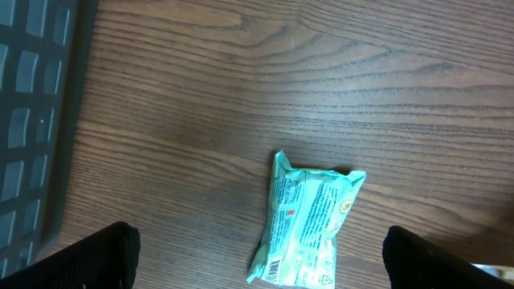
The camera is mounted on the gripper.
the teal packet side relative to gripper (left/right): right
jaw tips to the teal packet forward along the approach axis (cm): 10
